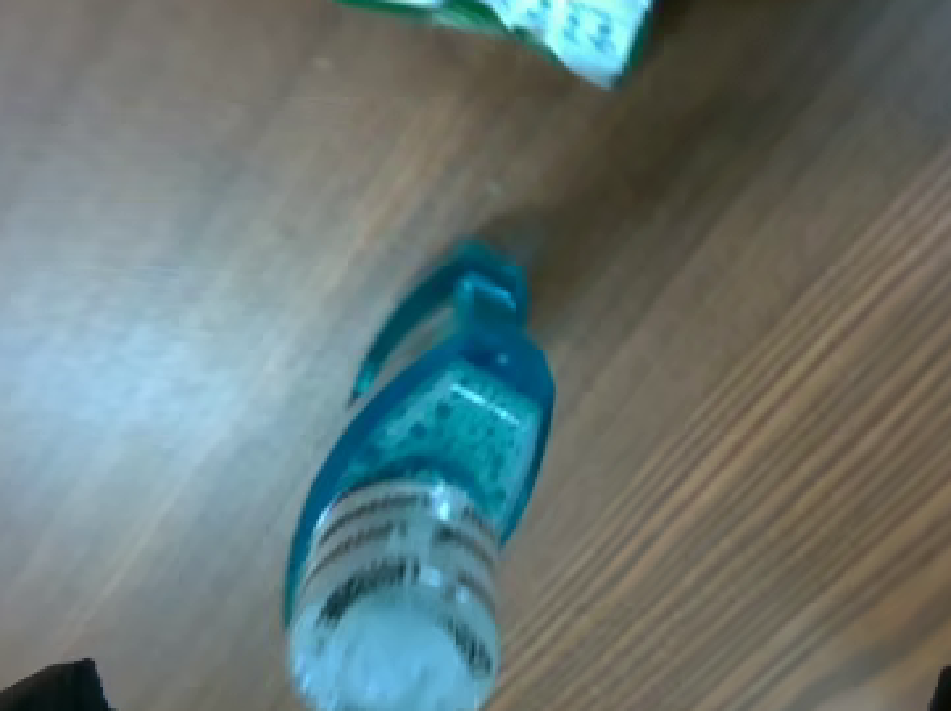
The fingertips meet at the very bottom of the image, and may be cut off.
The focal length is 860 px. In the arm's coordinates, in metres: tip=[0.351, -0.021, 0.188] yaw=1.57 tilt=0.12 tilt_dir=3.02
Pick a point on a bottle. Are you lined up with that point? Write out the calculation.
Bottle: at (420, 493)
Going straight down, the gripper lands at: (507, 469)
Gap right in the picture ~ -0.015 m
Gap up in the picture ~ 0.003 m
Picture right, in the arm's axes = (cos(yaw), sin(yaw)) = (cos(1.57), sin(1.57)) = (0.001, 1.000)
Picture up, in the arm's axes = (-sin(yaw), cos(yaw)) = (-1.000, 0.001)
Move = gap right * picture right + gap up * picture up = -0.015 * (0.001, 1.000) + 0.003 * (-1.000, 0.001) = (-0.003, -0.015) m
Target = tip + move = (0.351, -0.021) + (-0.003, -0.015) = (0.348, -0.036) m
Distance to move = sqrt((-0.003)**2 + (-0.015)**2) = 0.015 m
Lined up (within 0.02 m)? 0.015 < 0.02, so yes
